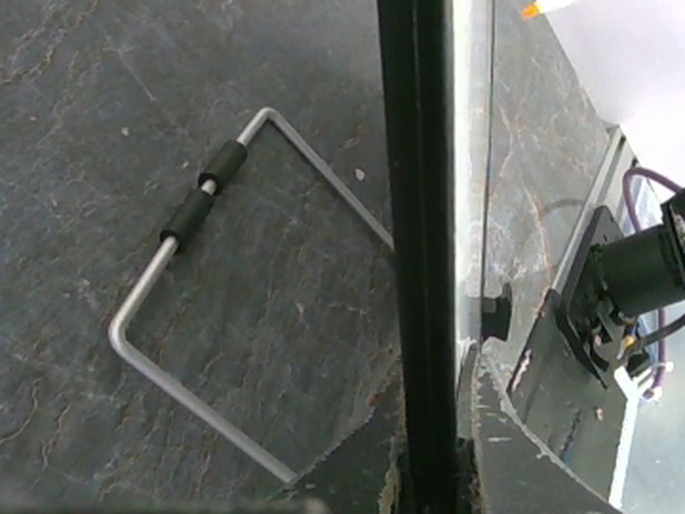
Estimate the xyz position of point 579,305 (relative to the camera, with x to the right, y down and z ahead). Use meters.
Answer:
(0.171, 0.035, 0.520)

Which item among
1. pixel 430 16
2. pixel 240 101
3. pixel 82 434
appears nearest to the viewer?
pixel 430 16

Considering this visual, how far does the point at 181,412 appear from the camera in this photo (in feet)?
0.841

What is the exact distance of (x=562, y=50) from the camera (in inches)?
29.93

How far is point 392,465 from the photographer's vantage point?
0.295 feet

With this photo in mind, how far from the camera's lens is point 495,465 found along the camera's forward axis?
0.287ft

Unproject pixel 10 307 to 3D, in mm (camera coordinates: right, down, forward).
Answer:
(-94, 15, 228)

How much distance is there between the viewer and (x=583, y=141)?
2.309ft

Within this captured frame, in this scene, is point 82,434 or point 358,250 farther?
point 358,250

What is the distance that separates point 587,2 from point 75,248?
2.180ft

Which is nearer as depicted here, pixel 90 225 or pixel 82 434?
pixel 82 434

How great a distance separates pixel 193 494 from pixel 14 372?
0.221ft

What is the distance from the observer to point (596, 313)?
1.754 ft

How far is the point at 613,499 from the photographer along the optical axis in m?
0.469

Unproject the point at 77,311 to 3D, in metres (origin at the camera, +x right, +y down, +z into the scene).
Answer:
(-0.081, 0.017, 0.242)

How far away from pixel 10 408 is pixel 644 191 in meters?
0.730

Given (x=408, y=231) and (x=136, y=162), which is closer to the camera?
(x=408, y=231)

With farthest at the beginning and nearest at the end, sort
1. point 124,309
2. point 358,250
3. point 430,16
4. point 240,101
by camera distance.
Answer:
point 358,250 → point 240,101 → point 124,309 → point 430,16

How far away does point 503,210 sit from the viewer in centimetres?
50.5

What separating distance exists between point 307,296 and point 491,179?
0.225 m

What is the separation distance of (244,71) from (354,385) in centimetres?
14.9

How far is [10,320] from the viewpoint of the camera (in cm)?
22.6

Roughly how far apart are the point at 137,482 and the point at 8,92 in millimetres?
129
